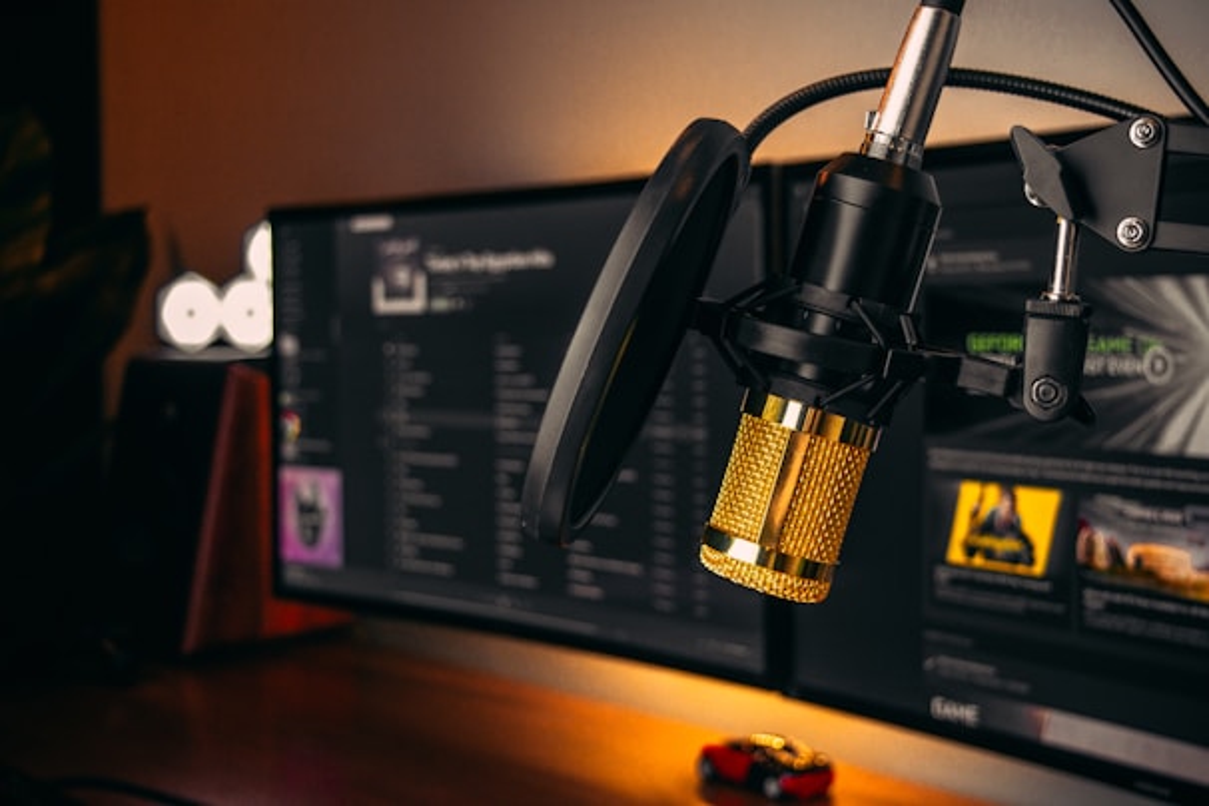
The black microphone housing measures 0.05 m across.
The span of the black speaker along its longest direction is 0.22 m.
Physically, the pop filter is about 0.17 m in length.
In real life, the black microphone housing is about 0.09 m long.
